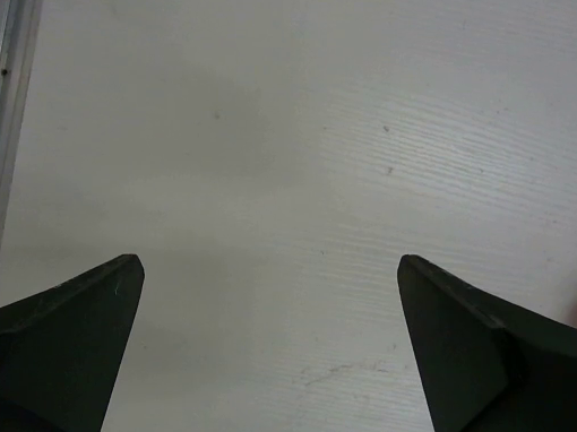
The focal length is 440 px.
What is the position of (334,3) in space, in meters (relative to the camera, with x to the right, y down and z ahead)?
(0.026, -0.120, 0.248)

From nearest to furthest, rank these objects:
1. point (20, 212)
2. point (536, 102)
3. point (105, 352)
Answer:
point (105, 352) → point (20, 212) → point (536, 102)

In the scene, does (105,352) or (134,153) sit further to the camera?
(134,153)

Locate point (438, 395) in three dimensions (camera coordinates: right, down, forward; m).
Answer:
(0.040, 0.047, 0.116)

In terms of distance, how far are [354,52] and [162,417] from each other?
0.784 ft

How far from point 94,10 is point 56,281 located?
149mm

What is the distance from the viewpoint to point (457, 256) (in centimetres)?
26.8

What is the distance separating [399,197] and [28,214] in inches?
8.26

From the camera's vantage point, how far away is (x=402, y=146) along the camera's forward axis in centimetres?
25.9

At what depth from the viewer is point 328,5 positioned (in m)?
0.25

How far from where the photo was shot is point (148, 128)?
0.24 metres

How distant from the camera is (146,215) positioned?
0.805 ft

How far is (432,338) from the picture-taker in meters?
0.12

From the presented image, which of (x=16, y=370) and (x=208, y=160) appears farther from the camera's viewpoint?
(x=208, y=160)

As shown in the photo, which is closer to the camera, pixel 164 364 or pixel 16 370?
pixel 16 370

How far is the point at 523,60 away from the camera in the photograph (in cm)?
26.4

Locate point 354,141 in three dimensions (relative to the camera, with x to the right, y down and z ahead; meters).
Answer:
(0.038, -0.043, 0.256)

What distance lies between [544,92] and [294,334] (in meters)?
0.21

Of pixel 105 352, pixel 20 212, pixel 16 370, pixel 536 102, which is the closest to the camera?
pixel 16 370

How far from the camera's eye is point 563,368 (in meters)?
0.07

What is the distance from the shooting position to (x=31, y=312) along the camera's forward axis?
3.61 inches

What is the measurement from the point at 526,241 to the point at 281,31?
0.638ft

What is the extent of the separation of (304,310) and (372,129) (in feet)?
0.37
